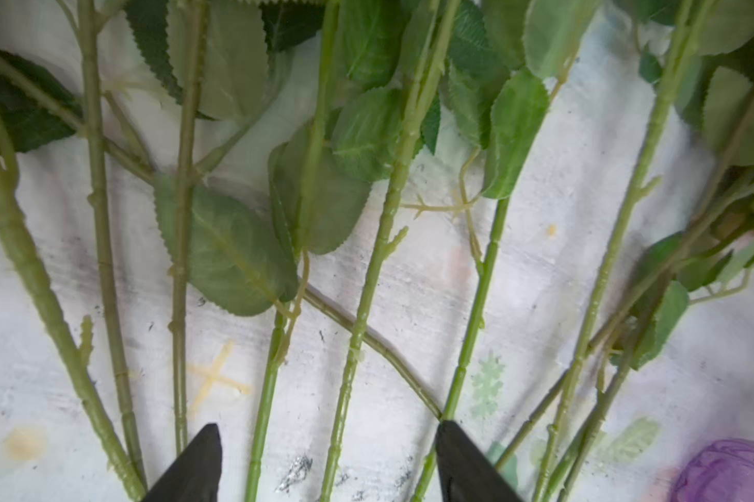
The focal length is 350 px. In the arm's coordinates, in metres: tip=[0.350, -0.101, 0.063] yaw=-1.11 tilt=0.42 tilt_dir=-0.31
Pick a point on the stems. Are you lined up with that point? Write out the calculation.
Stems: pixel (264, 405)
Going straight down, the gripper lands at: (295, 352)
Offset right in the picture ≈ -0.013 m
Offset up in the picture ≈ -0.018 m
Picture right, in the arm's axes = (cos(yaw), sin(yaw)) = (cos(-1.11), sin(-1.11)) = (0.445, -0.896)
Picture up, in the arm's axes = (-sin(yaw), cos(yaw)) = (0.896, 0.445)
Move = offset right × picture right + offset up × picture up = -0.013 × (0.445, -0.896) + (-0.018) × (0.896, 0.445) = (-0.022, 0.004) m
Goal = tip + move = (0.350, -0.101) + (-0.022, 0.004) = (0.328, -0.097) m
Distance to move = √((-0.022)² + 0.004²) = 0.022 m
Lined up (within 0.02 m)? 0.022 ≥ 0.02, so no
